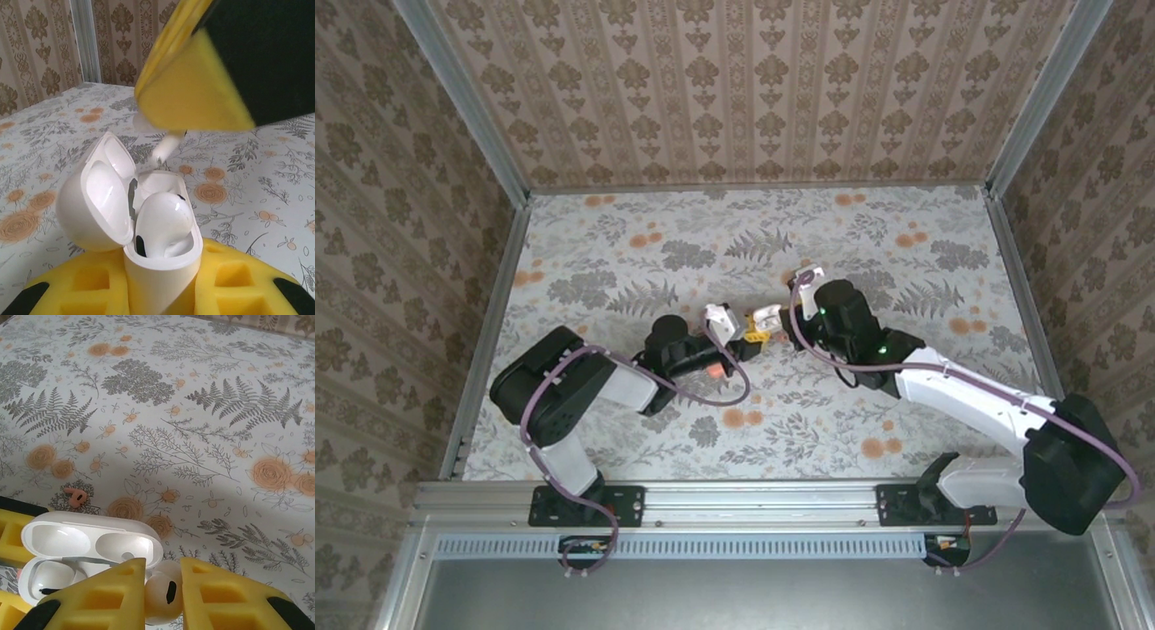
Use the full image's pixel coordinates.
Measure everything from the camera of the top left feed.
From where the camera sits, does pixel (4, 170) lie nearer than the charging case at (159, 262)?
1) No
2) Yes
1
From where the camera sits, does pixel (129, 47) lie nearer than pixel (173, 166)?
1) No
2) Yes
1
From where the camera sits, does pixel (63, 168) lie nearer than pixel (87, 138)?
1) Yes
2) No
1
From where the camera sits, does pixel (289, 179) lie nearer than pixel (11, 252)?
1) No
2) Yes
1
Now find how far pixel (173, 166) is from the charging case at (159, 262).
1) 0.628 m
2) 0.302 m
2
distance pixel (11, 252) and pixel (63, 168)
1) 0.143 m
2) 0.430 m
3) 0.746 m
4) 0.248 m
1
